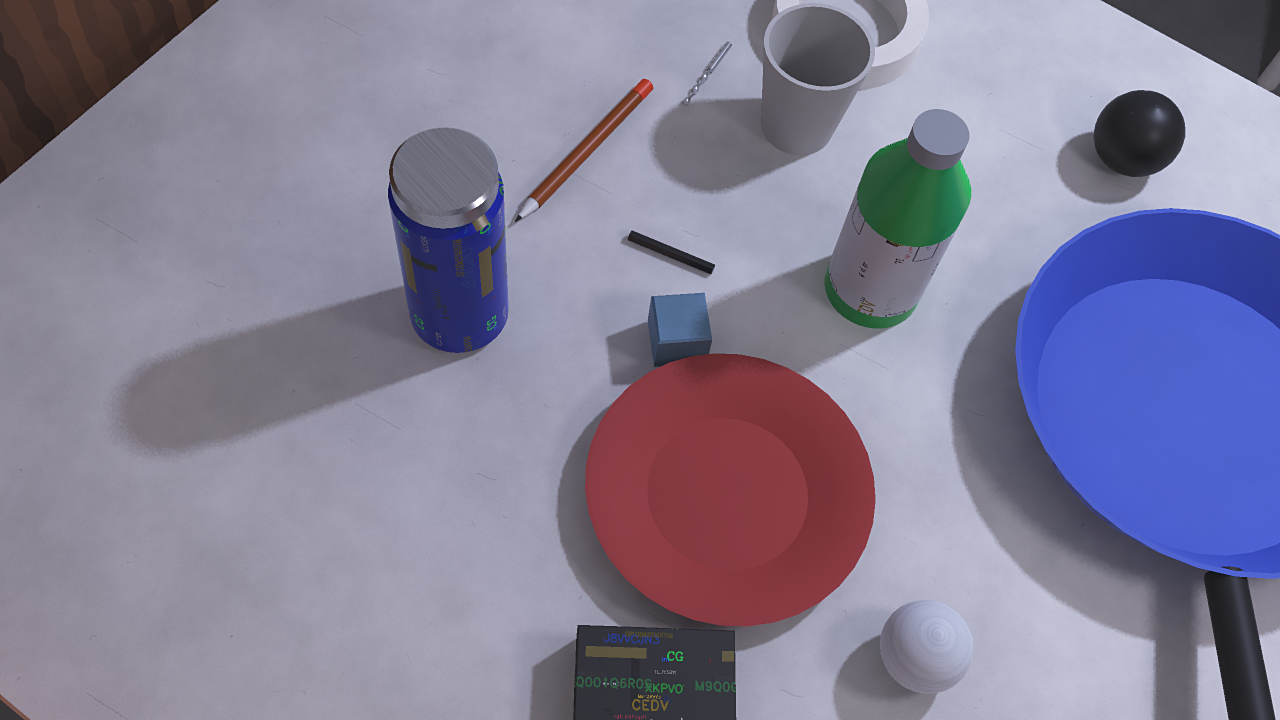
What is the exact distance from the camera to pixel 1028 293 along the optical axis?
781 mm

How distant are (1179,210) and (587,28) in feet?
1.341

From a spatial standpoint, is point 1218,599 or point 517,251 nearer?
point 1218,599

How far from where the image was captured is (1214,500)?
0.772 meters

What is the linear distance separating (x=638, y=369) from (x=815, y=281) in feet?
0.428

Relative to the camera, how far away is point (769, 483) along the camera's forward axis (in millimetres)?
757

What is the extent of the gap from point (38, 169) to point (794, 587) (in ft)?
1.761

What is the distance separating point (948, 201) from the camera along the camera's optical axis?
70.9cm

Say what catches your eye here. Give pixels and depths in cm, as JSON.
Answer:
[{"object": "ball", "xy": [1139, 133], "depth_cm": 83.7}]

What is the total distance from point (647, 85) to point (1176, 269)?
364mm

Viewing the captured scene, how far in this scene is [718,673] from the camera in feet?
2.234

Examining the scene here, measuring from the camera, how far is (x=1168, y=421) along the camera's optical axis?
0.794m

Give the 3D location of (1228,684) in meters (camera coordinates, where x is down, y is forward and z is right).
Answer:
(0.168, 0.676, 0.305)

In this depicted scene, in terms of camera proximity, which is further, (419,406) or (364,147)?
(364,147)

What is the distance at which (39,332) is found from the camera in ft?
2.538

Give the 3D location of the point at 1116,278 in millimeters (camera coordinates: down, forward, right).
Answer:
(-52, 834, 305)

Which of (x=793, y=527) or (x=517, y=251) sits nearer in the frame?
(x=793, y=527)

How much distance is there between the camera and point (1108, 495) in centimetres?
76.9
